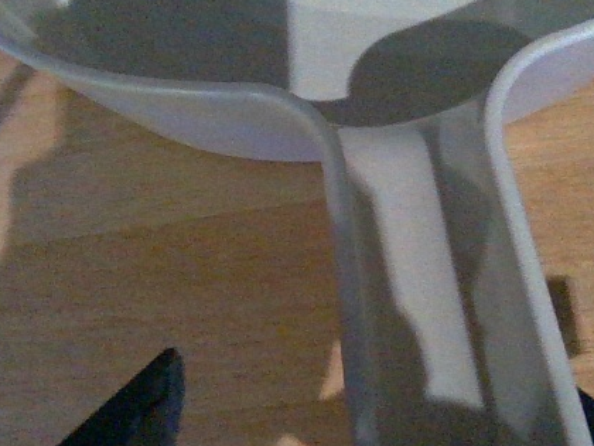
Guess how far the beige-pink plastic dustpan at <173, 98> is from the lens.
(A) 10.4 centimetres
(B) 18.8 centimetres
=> (A)
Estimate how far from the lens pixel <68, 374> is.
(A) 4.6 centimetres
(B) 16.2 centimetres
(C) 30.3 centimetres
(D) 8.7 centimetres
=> (B)
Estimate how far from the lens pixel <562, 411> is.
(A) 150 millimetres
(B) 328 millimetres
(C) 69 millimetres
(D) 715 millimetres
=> (C)
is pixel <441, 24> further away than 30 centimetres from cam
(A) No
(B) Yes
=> (A)
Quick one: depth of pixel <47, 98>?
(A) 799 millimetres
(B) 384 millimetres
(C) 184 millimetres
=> (C)
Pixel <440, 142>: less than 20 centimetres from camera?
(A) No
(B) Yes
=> (B)
